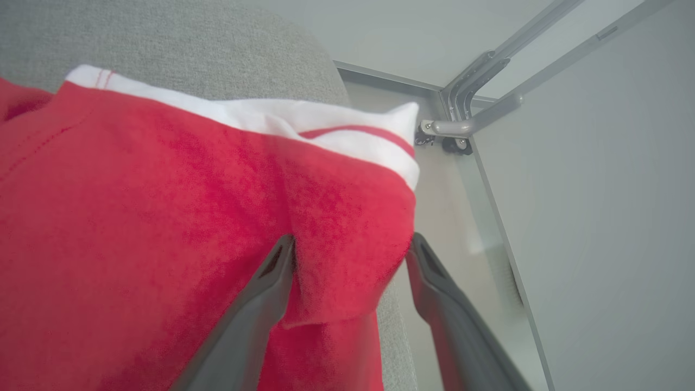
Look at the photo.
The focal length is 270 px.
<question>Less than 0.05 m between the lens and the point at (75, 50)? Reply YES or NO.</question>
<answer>NO</answer>
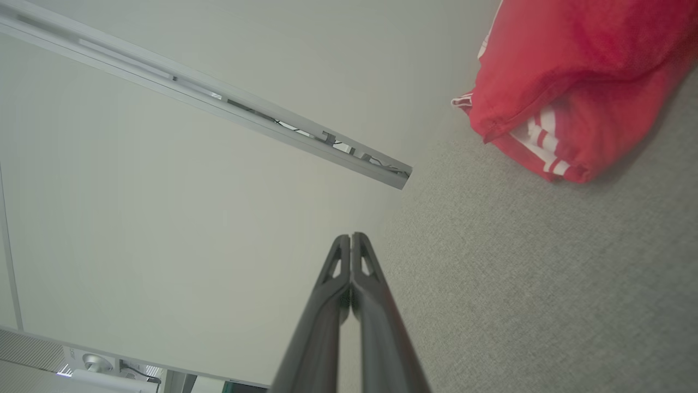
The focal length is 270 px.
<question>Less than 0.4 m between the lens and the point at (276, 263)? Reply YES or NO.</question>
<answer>NO</answer>
